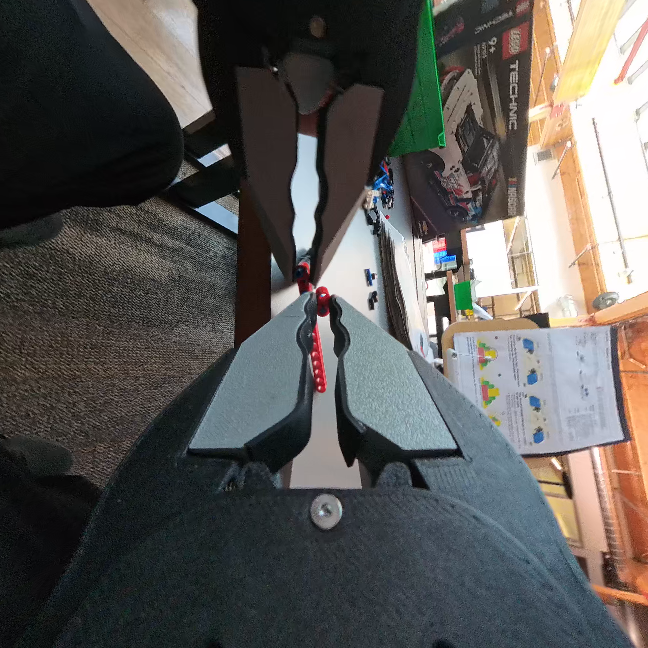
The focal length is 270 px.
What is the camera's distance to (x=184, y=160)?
913mm

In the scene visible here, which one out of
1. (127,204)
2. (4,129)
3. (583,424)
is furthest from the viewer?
(583,424)

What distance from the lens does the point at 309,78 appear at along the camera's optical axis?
0.425 feet

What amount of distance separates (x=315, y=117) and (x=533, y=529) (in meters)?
0.190

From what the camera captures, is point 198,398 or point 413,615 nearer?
point 413,615

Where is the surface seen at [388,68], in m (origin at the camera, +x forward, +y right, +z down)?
(0.118, 0.028, -0.111)

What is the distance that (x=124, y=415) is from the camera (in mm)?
699

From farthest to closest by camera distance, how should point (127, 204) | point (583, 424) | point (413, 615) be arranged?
1. point (583, 424)
2. point (127, 204)
3. point (413, 615)

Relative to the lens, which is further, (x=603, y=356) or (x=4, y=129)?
(x=603, y=356)

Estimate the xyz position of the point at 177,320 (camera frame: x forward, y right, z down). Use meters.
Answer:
(0.851, -0.460, -0.012)

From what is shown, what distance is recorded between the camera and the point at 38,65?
18.1cm

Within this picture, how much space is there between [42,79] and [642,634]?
812.8 centimetres

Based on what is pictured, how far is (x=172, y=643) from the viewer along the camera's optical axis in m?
0.036

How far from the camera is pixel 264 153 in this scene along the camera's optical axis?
4.98 inches

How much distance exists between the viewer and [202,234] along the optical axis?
0.970 metres

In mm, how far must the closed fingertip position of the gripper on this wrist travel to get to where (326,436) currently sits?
130

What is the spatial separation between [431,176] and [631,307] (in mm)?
5399

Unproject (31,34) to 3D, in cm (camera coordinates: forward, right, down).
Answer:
(17.5, -18.8, -18.6)

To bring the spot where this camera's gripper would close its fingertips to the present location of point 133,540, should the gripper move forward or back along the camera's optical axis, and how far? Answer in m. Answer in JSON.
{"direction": "back", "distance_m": 0.104}

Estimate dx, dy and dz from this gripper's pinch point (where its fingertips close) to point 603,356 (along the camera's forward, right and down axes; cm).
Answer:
(52.6, 69.8, 9.6)

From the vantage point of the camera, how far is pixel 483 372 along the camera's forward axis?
627 millimetres

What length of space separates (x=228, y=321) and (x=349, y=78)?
997 millimetres

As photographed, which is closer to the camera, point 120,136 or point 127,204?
point 120,136

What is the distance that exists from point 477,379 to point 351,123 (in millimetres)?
642

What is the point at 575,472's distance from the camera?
4.977 metres

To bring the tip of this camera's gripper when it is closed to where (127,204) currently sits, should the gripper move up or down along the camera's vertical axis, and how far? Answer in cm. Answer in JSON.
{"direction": "up", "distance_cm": 12.9}

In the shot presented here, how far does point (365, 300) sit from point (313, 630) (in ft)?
1.051
